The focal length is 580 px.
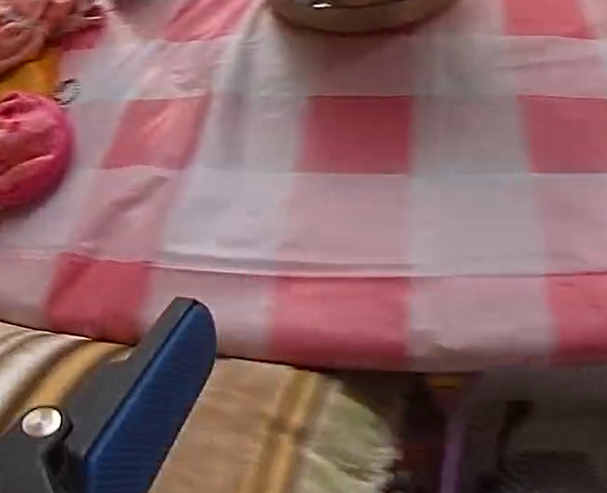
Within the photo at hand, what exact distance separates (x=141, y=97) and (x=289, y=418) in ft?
0.700

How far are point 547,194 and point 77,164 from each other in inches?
9.71

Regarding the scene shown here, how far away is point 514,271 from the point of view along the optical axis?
22.6cm

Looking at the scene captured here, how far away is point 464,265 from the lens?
0.232m

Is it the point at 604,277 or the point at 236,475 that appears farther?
the point at 604,277

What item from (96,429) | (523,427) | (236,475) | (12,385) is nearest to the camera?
(96,429)

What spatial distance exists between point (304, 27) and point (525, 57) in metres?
0.138

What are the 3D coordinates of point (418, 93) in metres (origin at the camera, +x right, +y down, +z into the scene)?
(0.061, -0.081, 0.293)

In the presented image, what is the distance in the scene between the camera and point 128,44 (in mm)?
364

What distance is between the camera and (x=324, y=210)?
0.851ft

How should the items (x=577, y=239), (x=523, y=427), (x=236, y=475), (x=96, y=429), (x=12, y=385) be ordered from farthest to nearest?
(x=523, y=427) → (x=577, y=239) → (x=12, y=385) → (x=236, y=475) → (x=96, y=429)

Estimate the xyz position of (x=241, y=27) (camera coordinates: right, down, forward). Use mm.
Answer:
(-44, -138, 351)

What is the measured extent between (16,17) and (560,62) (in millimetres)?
357

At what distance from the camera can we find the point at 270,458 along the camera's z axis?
0.184 meters

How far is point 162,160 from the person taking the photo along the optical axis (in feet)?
0.964

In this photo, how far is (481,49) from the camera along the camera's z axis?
1.006 ft

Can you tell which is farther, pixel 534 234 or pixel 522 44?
pixel 522 44

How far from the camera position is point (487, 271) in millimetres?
228

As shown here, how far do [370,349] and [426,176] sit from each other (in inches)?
3.50

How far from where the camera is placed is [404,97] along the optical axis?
293mm

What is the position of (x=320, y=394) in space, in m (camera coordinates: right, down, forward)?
(0.005, 0.057, 0.217)

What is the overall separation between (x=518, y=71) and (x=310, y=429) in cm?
22.0

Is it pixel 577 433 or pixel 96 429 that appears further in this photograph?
pixel 577 433
